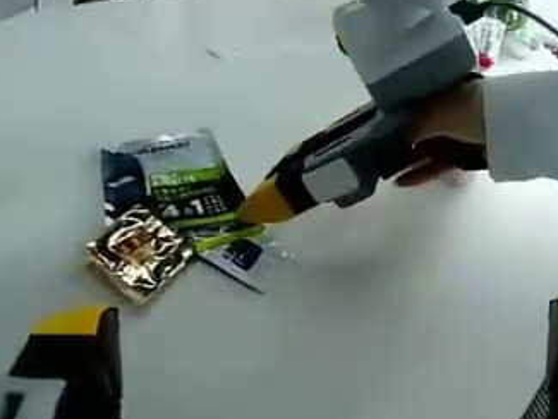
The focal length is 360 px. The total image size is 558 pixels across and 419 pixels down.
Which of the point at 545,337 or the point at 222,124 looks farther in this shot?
the point at 222,124

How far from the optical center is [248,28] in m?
0.687

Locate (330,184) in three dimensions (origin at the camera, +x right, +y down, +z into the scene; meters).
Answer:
(0.030, -0.014, 0.208)

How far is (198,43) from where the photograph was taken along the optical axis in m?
0.586

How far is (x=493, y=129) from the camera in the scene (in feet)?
0.553

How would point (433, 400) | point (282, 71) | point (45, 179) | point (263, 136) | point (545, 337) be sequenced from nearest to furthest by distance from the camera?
1. point (433, 400)
2. point (545, 337)
3. point (45, 179)
4. point (263, 136)
5. point (282, 71)

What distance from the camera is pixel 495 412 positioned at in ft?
0.558

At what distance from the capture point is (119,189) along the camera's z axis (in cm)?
28.8

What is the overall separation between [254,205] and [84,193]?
0.160 m

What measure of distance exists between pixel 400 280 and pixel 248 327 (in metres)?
0.113

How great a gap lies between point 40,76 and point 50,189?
287 millimetres

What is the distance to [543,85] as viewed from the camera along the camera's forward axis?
0.493ft

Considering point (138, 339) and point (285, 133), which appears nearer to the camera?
point (138, 339)

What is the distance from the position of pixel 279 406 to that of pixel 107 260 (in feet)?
0.464

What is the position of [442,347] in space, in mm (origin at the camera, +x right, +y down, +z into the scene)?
(101, 95, 209)

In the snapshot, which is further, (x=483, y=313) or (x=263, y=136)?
(x=263, y=136)

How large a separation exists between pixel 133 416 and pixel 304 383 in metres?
0.099

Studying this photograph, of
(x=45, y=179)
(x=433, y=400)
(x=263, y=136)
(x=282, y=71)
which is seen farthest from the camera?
(x=282, y=71)

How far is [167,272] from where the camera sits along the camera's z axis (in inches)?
9.28

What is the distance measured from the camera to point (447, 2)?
15.0 centimetres

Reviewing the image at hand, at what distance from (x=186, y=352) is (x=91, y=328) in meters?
0.117

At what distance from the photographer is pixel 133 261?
9.14 inches

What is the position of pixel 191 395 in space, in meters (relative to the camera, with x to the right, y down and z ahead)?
(-0.052, 0.105, 0.181)
